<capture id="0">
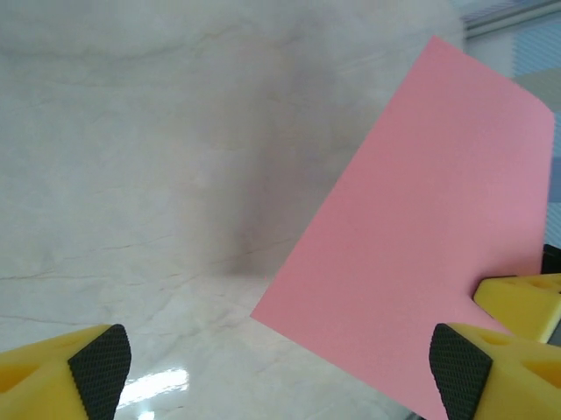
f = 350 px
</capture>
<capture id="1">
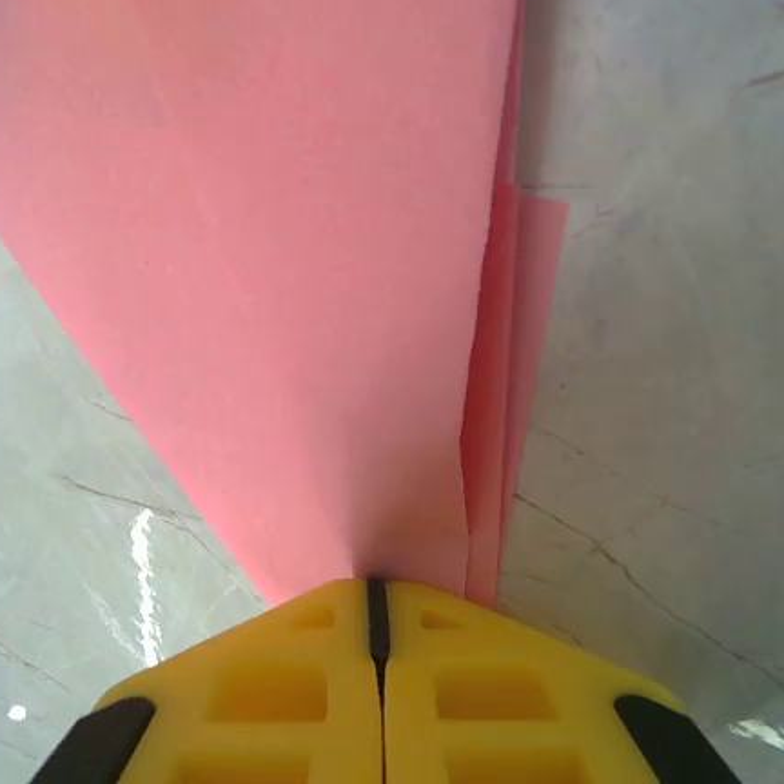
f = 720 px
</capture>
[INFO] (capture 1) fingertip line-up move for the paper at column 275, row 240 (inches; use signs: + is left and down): 0, -2
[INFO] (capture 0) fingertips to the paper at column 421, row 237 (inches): 5
